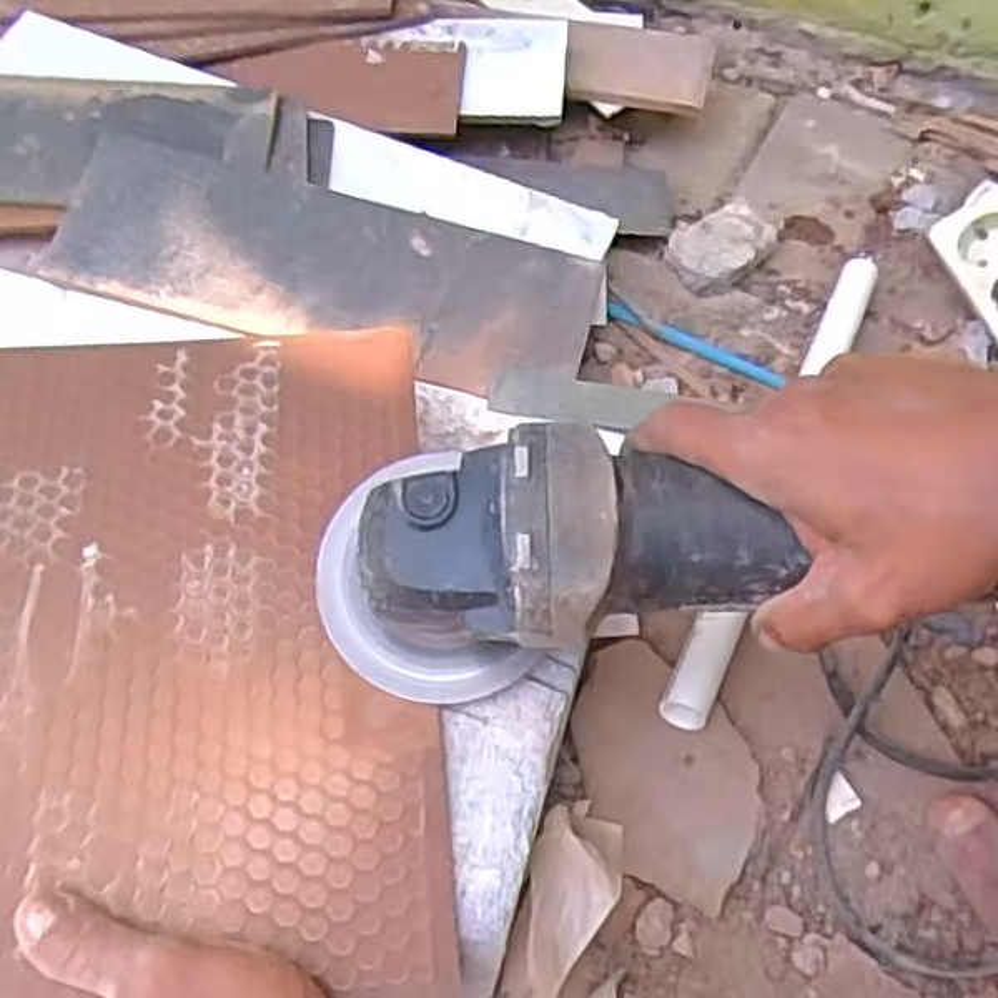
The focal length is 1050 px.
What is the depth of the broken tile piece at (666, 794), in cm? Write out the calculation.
Edges: (591, 656), (724, 901)
Real span: about 12.8 cm
Apparent span = sqrt((724 - 591)^2 + (901 - 656)^2) = 279 px
Depth = focal length * real span / apparent span = 1050 * 12.8 / 279 = 48.2 cm
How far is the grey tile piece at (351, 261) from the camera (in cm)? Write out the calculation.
Edges: (70, 204), (586, 339)
Real span: about 29.6 cm
Apparent span = sqrt((586 - 70)^2 + (339 - 204)^2) = 533 px
Depth = focal length * real span / apparent span = 1050 * 29.6 / 533 = 58.3 cm
